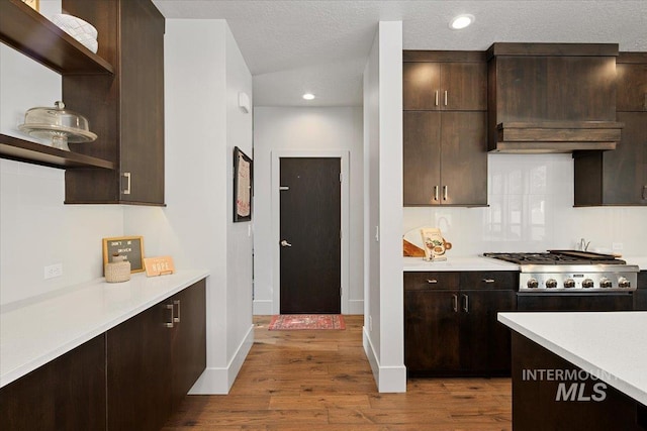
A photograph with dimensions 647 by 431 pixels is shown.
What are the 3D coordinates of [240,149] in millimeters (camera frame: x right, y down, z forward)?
(-695, -548, 3115)

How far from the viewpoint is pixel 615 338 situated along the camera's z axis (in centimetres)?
116

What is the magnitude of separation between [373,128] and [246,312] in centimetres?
199

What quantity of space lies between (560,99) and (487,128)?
0.60 m

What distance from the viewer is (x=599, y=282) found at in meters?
2.84

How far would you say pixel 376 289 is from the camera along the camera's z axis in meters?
2.92

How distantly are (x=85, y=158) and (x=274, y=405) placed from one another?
1903 millimetres

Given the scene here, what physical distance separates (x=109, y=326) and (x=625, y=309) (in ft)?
11.3

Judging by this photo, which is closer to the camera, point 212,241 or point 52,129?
point 52,129

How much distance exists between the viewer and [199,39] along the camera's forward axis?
2.66 m

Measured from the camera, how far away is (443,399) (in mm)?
2611

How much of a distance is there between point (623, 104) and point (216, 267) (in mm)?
3664

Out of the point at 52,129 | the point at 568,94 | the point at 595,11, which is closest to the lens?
the point at 52,129

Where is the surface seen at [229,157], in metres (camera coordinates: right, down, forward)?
(-0.70, -0.43, 2.79)

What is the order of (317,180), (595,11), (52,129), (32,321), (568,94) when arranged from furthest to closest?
(317,180) → (568,94) → (595,11) → (52,129) → (32,321)

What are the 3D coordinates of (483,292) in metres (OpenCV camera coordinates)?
(1.23, 0.59, 2.88)

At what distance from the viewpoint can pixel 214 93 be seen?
2656mm

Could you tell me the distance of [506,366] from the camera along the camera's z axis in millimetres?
2900

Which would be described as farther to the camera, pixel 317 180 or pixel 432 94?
pixel 317 180

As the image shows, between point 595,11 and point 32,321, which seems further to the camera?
point 595,11

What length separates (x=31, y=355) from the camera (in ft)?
3.53

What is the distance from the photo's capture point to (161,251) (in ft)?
8.73

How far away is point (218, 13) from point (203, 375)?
254 cm
